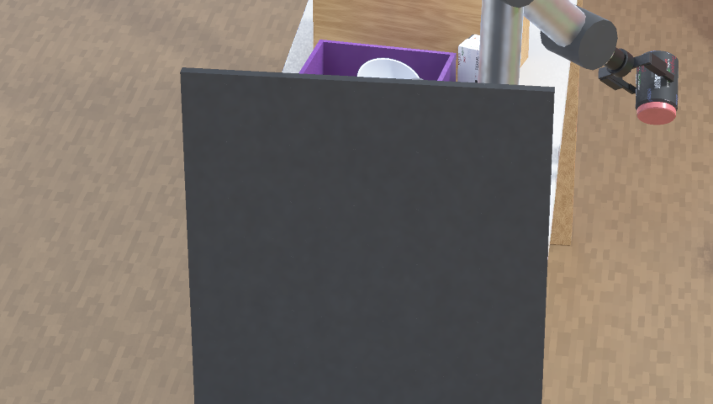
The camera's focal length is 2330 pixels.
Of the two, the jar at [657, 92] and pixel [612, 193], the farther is pixel [612, 193].
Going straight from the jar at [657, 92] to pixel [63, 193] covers 2.33 meters.
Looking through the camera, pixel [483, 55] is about 4.45 meters away.
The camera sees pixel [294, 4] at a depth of 7.73 meters.
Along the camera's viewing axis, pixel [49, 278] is 6.15 meters out.
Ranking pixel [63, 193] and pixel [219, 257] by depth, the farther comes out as pixel [63, 193].
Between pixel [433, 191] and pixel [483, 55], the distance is 0.38 meters.
